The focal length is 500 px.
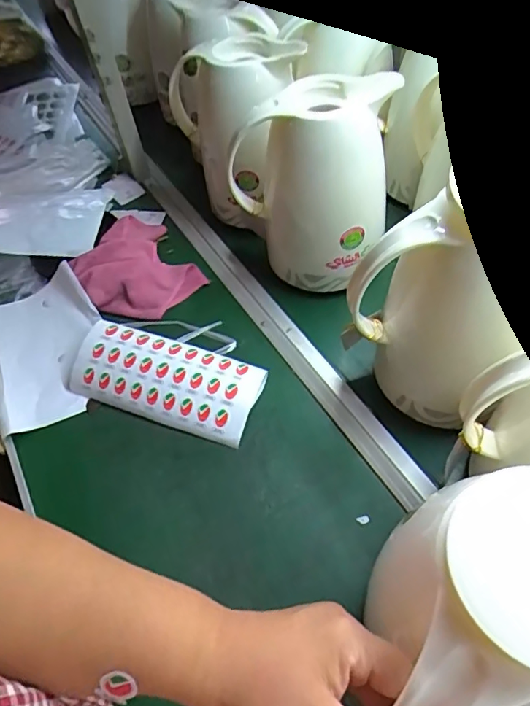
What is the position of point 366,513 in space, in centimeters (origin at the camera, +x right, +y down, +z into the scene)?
(10.2, 16.1, 50.1)

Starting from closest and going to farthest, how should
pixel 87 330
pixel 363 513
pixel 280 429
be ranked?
pixel 363 513
pixel 280 429
pixel 87 330

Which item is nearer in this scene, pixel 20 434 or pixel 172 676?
pixel 172 676

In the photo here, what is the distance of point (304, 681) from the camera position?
23.8cm

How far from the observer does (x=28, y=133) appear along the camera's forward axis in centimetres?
96.3

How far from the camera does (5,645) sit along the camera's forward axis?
0.25m

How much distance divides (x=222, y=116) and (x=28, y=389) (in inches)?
18.53

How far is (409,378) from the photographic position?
0.53 m

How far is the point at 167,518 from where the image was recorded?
20.30 inches

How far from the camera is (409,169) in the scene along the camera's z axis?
2.367ft

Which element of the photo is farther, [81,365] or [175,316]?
[175,316]

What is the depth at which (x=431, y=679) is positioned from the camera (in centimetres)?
22.8

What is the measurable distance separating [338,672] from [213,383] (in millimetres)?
370

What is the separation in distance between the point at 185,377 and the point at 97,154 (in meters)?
0.55

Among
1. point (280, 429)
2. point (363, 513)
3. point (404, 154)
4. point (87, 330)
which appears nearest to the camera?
point (363, 513)

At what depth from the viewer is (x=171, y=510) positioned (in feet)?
1.71

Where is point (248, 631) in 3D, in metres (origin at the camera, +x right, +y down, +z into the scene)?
(-0.009, 0.145, 0.262)

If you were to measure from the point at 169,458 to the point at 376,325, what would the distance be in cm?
26.5

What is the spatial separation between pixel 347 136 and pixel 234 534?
44.7 cm

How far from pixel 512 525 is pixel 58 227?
0.73m

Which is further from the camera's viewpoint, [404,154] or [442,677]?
[404,154]

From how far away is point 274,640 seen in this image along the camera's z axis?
10.03 inches

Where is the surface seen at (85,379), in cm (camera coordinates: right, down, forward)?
(-21.9, 3.2, 61.0)
